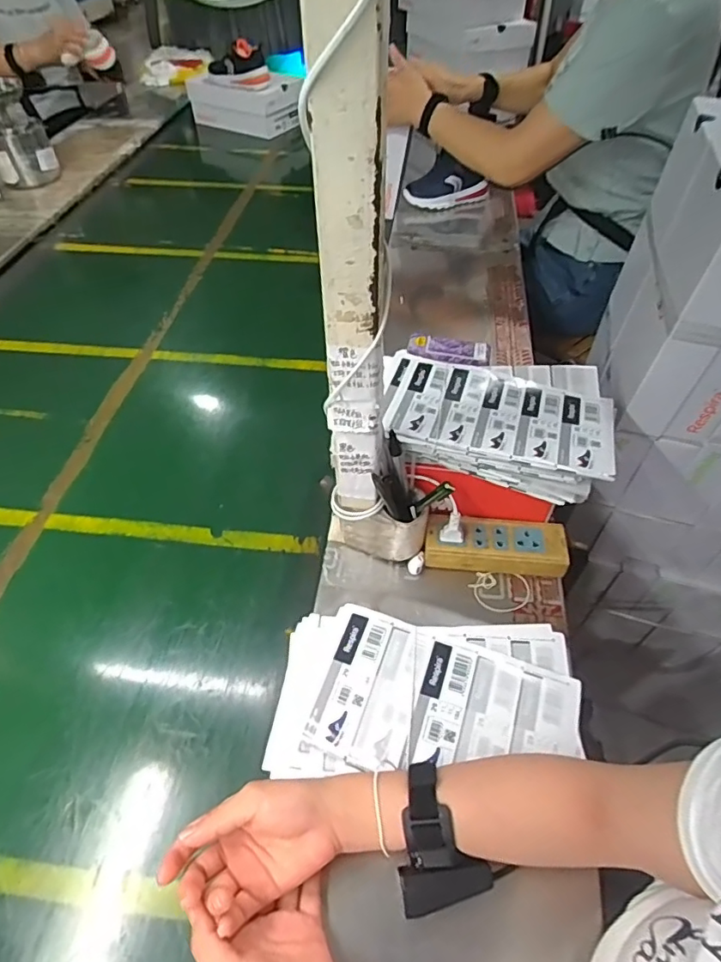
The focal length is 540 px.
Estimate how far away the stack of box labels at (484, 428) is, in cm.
59.6
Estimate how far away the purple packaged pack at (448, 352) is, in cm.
80.2
